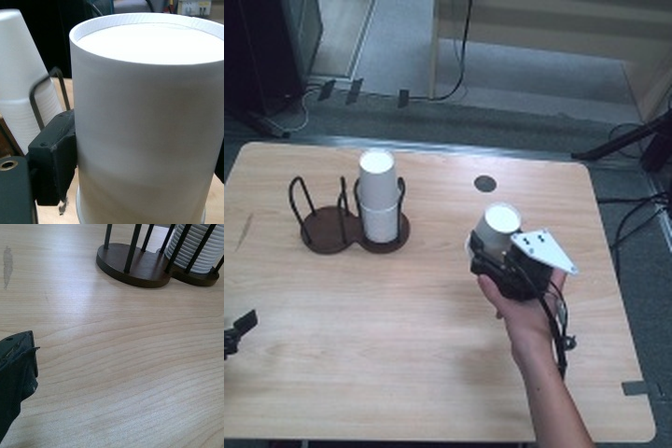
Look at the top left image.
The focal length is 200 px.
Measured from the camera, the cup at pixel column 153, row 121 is 5.3 cm away.
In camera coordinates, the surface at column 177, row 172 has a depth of 6.2 cm.
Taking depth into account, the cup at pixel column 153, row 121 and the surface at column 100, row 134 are 1.7 cm apart.
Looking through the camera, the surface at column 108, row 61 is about 4.9 cm away.
